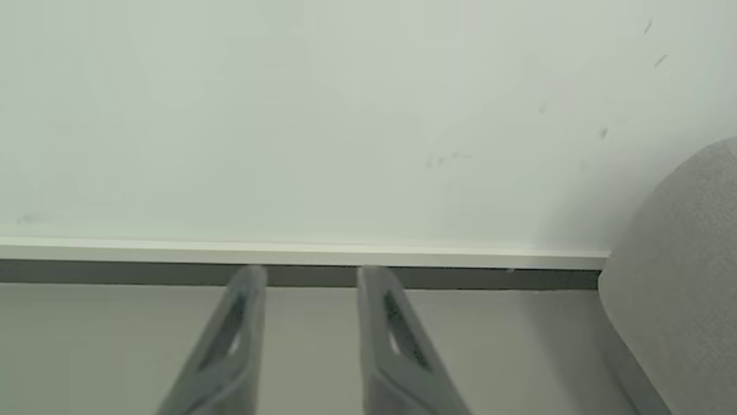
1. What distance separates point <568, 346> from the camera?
785mm
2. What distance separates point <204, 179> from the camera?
679mm
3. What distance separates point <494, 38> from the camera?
657mm
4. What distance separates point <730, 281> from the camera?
544mm
